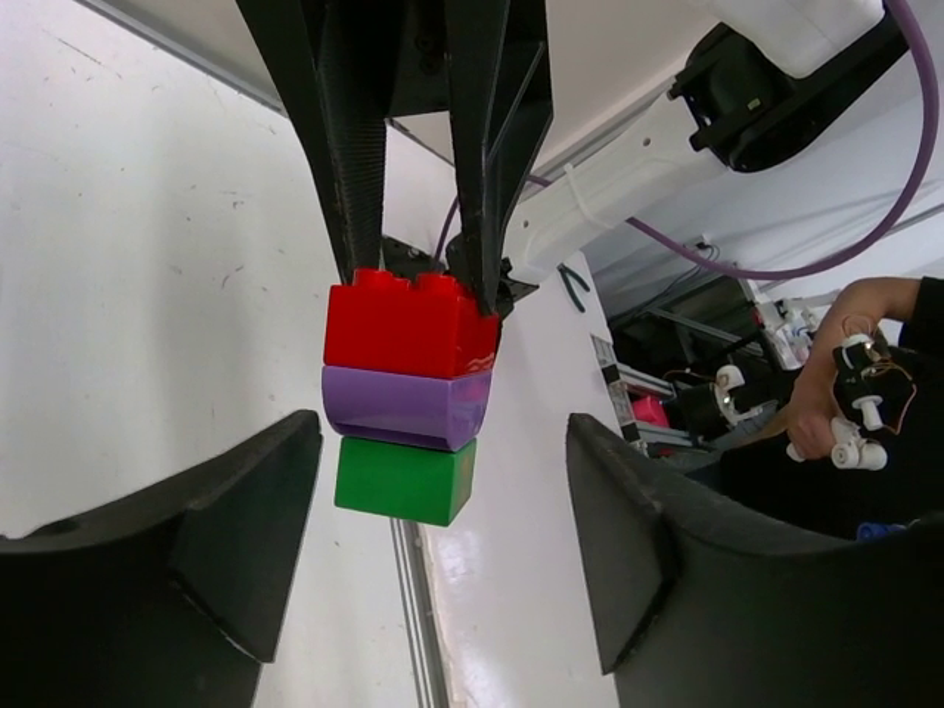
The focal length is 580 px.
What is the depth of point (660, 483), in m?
0.10
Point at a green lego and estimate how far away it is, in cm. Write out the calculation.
Location: (421, 486)
Edge pixels: (338, 469), (471, 484)
Size in the image = sqrt((471 - 338)^2 + (484 - 469)^2) = 134 px
True size ≈ 3.5 cm
Distance from the camera = focal length * true size / size in the image = 580 * 3.5 / 134 = 15.1 cm
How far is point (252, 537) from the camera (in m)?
0.10
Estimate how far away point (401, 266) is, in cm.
65.9
